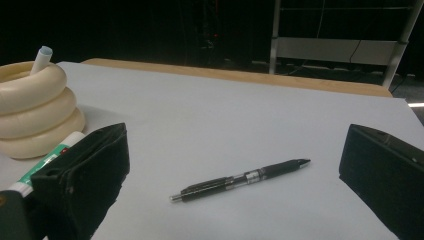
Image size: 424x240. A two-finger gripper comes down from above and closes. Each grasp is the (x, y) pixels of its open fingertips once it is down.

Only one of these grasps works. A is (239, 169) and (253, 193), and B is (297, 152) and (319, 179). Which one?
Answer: A

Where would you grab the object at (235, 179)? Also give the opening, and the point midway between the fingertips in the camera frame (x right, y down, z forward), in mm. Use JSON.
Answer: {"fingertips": [[238, 169], [251, 194]], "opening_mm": 33, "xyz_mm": [33, 62, 219]}

